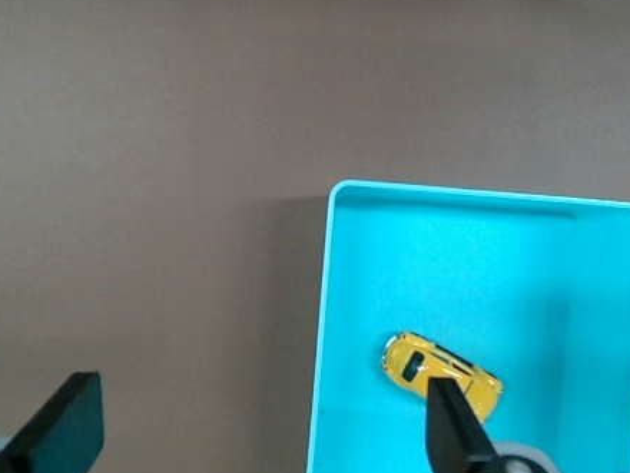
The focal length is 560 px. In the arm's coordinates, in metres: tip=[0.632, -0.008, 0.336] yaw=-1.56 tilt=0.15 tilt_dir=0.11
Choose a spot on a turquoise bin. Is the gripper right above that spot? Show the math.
Turquoise bin: at (529, 284)
Where the gripper would land: (296, 265)
Error right in the image ≈ 0.210 m
Error up in the image ≈ -0.020 m
Image right, in the arm's axes = (cos(yaw), sin(yaw)) = (cos(-1.56), sin(-1.56)) = (0.011, -1.000)
Image up, in the arm's axes = (-sin(yaw), cos(yaw)) = (1.000, 0.011)
Move = error right · image right + error up · image up = 0.210 · (0.011, -1.000) + (-0.020) · (1.000, 0.011) = (-0.018, -0.210) m
New position = tip + move = (0.632, -0.008) + (-0.018, -0.210) = (0.614, -0.218) m
Distance to move = √((-0.018)² + (-0.210)²) = 0.211 m
Lined up (within 0.02 m)? 0.211 ≥ 0.02, so no
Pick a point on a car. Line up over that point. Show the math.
Car: at (414, 360)
Where the gripper would land: (296, 265)
Error right in the image ≈ 0.100 m
Error up in the image ≈ -0.079 m
Image right, in the arm's axes = (cos(yaw), sin(yaw)) = (cos(-1.56), sin(-1.56)) = (0.011, -1.000)
Image up, in the arm's axes = (-sin(yaw), cos(yaw)) = (1.000, 0.011)
Move = error right · image right + error up · image up = 0.100 · (0.011, -1.000) + (-0.079) · (1.000, 0.011) = (-0.078, -0.101) m
New position = tip + move = (0.632, -0.008) + (-0.078, -0.101) = (0.554, -0.109) m
Distance to move = √((-0.078)² + (-0.101)²) = 0.128 m
Lined up before moving (within 0.02 m)? 0.128 ≥ 0.02, so no
